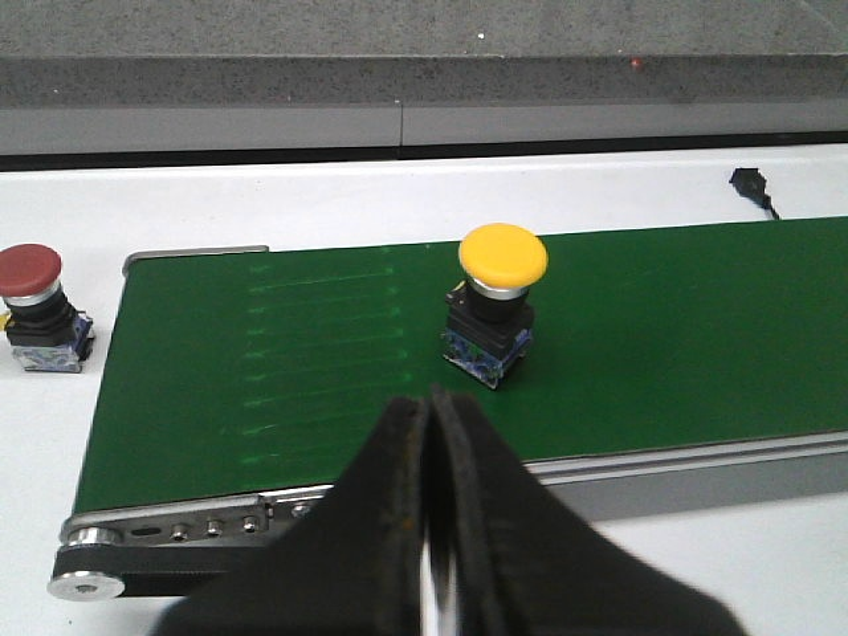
Prompt: Listing the yellow button at (x=501, y=255) and the red button at (x=31, y=265) by position from left to right, someone accidentally reversed the order. Which ended up last, the red button at (x=31, y=265) or the yellow button at (x=501, y=255)?
Response: the red button

Prompt: From the camera's view, the yellow button at (x=501, y=255) is not on which side of the red button at (x=31, y=265): right or left?
Response: left

